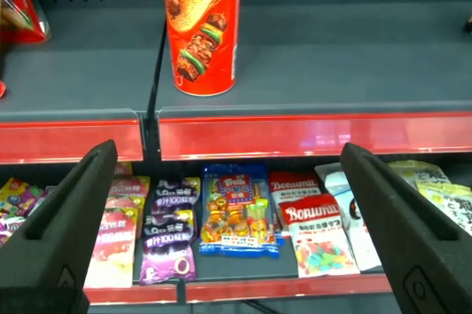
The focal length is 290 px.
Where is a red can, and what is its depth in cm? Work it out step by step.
Pixel: (202, 44)
Edge pixels: (170, 48), (235, 48)
Apparent size = 235 − 170 = 65 px
Physical size ≈ 6.0 cm
Distance from the camera = focal length × physical size / apparent size = 290 × 6.0 / 65 = 26.8 cm
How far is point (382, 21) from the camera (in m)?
0.433
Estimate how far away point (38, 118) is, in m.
0.272
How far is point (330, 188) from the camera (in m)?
0.663
